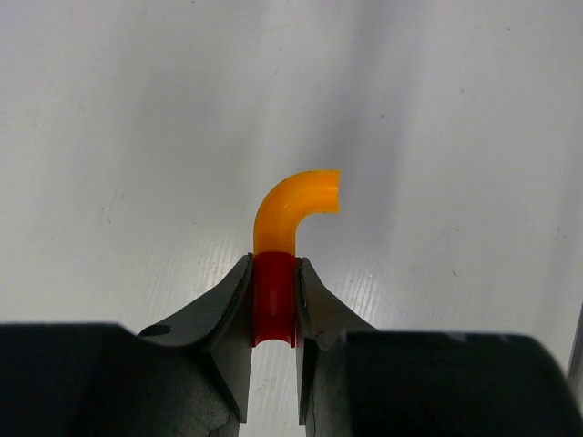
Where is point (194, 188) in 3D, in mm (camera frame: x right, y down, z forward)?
(-74, -25, 276)

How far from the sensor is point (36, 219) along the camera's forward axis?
0.273 m

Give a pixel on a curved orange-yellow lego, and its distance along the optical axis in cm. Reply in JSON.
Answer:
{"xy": [293, 206], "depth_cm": 12.9}

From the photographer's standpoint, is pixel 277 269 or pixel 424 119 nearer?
pixel 277 269

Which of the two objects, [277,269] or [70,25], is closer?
[277,269]

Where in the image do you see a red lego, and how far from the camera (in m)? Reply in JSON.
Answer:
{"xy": [272, 299], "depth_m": 0.096}

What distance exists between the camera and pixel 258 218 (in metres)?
0.133

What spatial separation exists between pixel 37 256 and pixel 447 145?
33.2 centimetres

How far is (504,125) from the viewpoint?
283 millimetres

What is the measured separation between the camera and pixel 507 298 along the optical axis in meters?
0.284

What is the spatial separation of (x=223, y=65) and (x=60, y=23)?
0.424 feet

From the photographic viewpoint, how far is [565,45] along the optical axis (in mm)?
283

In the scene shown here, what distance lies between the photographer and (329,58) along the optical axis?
278mm

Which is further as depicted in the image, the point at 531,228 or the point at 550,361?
the point at 531,228

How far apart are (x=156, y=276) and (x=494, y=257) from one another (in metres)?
0.268

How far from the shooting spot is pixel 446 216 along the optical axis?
0.282 metres

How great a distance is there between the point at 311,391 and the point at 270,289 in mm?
74

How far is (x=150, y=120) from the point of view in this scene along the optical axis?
27.5cm

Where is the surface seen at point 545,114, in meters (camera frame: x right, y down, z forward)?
(0.205, -0.086, 0.283)
